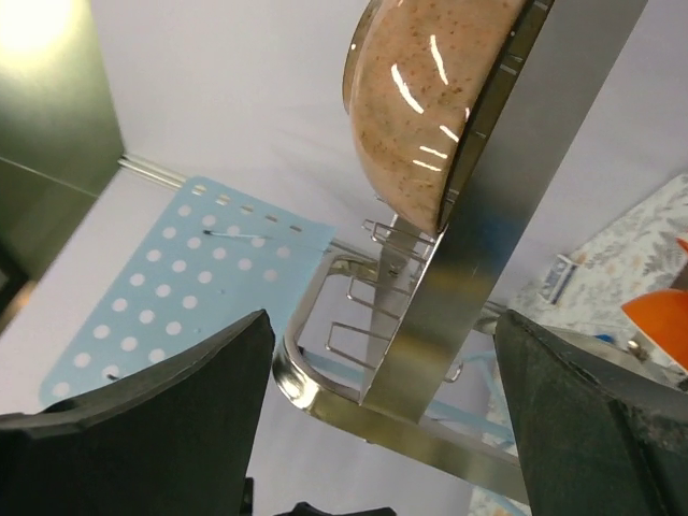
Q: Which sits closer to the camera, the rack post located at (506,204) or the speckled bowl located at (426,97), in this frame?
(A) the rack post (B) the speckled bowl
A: (B) the speckled bowl
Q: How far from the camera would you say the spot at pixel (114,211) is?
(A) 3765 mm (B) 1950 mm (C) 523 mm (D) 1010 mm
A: (D) 1010 mm
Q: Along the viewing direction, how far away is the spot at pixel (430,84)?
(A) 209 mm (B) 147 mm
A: (B) 147 mm
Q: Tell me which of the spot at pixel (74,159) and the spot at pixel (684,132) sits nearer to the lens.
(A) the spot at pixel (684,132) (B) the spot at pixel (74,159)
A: (A) the spot at pixel (684,132)
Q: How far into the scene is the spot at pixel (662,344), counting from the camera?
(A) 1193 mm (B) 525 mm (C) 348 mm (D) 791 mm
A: (C) 348 mm
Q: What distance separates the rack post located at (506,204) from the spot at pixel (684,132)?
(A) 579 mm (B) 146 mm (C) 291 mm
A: (A) 579 mm
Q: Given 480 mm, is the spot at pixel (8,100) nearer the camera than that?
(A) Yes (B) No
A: (B) No
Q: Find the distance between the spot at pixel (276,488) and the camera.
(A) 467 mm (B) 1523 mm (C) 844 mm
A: (C) 844 mm
